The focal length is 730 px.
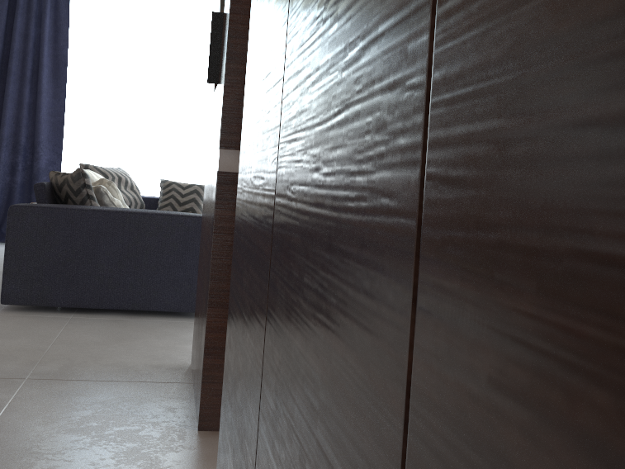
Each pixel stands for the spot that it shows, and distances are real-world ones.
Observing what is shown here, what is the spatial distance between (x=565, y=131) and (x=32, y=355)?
8.89ft

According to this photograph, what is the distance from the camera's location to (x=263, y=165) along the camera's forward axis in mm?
962

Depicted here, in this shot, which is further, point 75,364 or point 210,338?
point 75,364

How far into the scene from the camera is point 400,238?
0.38m

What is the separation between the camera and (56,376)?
2.41 m

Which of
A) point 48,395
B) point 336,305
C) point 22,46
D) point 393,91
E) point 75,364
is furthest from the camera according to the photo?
point 22,46

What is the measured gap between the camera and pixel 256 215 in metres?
1.01

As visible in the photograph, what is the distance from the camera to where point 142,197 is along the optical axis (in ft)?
20.1

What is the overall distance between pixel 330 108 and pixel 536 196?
34 cm

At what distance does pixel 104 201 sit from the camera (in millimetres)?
3800

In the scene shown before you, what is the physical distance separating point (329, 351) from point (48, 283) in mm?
3175

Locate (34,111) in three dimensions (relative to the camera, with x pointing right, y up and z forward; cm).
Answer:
(-252, 111, 649)

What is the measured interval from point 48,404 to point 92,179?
109 inches

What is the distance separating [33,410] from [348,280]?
183 centimetres

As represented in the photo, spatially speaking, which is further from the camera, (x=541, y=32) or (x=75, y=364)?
(x=75, y=364)

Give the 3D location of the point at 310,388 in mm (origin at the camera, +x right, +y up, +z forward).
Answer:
(-2, -119, 581)

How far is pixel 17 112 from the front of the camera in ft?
21.1

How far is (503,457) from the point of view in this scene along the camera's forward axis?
257 mm

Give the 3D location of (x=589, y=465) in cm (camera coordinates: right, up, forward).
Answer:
(8, -6, 21)

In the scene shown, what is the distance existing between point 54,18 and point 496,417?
6.93 metres

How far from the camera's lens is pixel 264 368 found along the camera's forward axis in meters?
0.83

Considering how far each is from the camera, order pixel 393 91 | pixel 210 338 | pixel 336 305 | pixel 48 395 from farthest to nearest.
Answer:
pixel 48 395 > pixel 210 338 > pixel 336 305 > pixel 393 91
